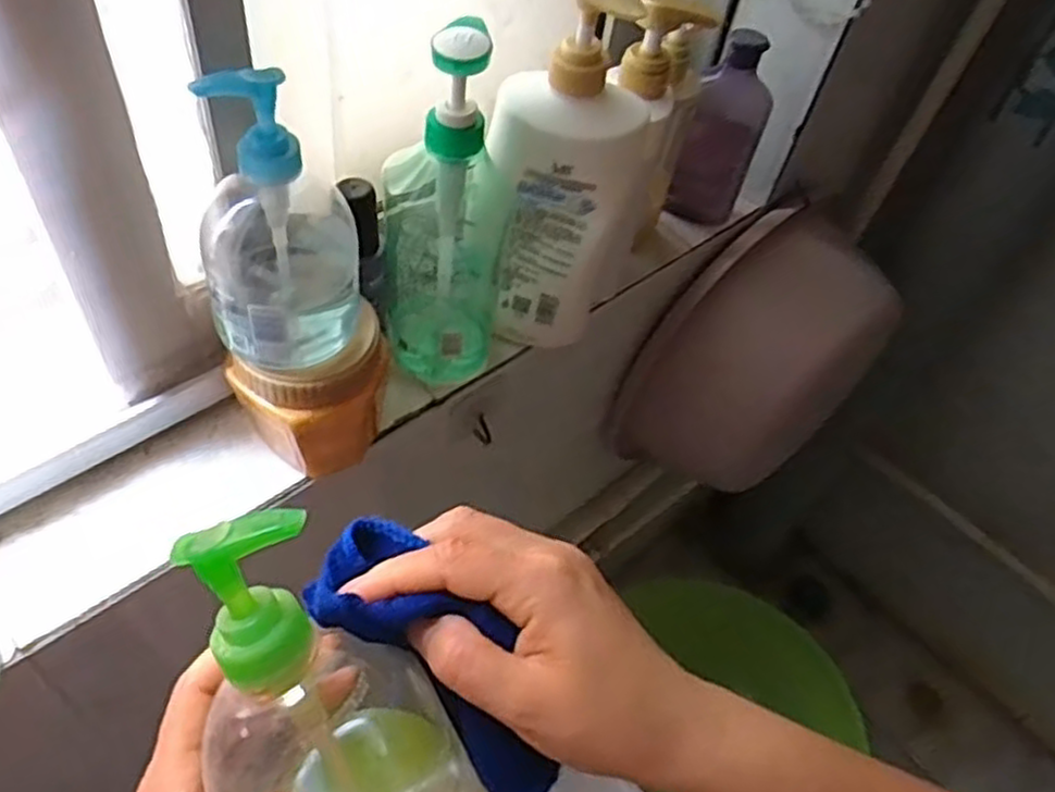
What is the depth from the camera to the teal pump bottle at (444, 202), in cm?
52.4
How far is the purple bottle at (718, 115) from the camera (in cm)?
70.2
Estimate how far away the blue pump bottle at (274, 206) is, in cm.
42.7
